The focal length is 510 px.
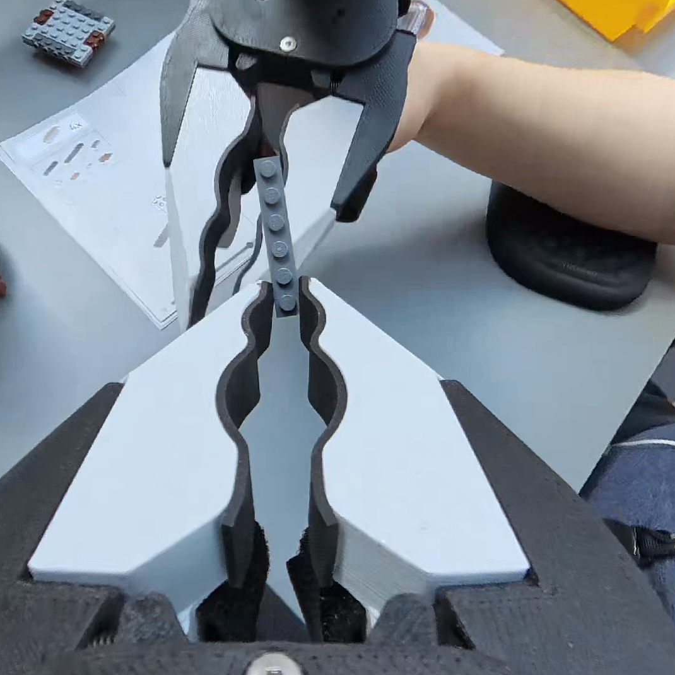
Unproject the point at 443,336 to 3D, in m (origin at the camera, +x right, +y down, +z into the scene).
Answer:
(0.070, -0.001, 0.360)

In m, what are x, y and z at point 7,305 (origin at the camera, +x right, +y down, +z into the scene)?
(-0.209, -0.020, 0.300)

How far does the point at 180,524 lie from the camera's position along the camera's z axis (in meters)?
0.068

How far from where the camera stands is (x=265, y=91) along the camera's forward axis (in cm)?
20.6

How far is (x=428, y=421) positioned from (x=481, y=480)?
0.044 ft

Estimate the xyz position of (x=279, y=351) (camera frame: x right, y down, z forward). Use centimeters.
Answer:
(-4.1, 0.9, 33.0)

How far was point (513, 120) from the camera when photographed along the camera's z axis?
0.986 ft

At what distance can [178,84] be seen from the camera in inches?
7.36

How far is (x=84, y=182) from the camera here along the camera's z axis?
1.107 ft

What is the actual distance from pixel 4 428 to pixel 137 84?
0.264m

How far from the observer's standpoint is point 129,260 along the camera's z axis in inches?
12.88

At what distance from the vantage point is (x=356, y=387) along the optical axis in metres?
0.095

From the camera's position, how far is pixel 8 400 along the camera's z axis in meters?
0.283

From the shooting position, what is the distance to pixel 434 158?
41.1 centimetres
